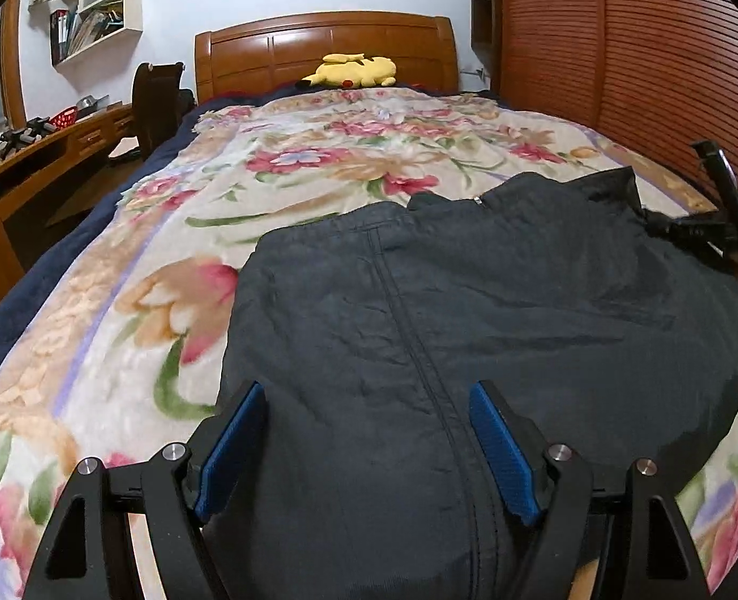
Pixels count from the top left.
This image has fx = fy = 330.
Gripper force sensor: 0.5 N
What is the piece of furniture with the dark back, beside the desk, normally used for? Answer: It is a chair, normally used for sitting on.
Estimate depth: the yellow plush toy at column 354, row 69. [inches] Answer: 48.8 inches.
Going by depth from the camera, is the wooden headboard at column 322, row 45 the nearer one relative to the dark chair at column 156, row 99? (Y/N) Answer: N.
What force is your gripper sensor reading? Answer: My gripper force sensor reads 0.5 N.
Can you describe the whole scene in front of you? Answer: I'm in a bedroom, looking across a bed with a floral cover toward its headboard. A dark garment is spread out at the near end, and my gripper's fingers are at the bottom of the view. There is a desk with a chair on the left and a slatted wooden surface on the right.
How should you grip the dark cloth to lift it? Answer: Pinch an edge and lift slowly.
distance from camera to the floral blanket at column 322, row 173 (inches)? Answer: 19.1 inches.
